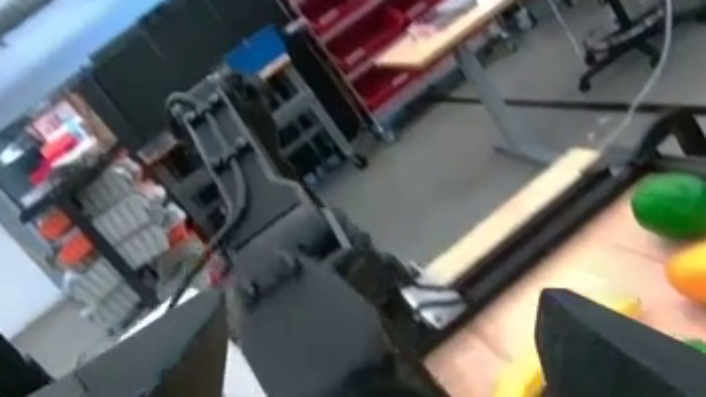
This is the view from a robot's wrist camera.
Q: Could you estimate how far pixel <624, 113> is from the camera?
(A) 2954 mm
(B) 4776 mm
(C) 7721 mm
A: A
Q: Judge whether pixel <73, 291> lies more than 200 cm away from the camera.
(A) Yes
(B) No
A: A
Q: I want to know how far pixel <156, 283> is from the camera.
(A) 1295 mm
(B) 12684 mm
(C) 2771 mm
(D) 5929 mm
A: C
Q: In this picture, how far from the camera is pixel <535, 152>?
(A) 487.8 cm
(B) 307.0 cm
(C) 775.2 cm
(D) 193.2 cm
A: B
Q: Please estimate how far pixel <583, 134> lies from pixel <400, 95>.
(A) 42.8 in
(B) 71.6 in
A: B
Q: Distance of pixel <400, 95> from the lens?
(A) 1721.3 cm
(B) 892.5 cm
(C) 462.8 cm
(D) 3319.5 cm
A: C
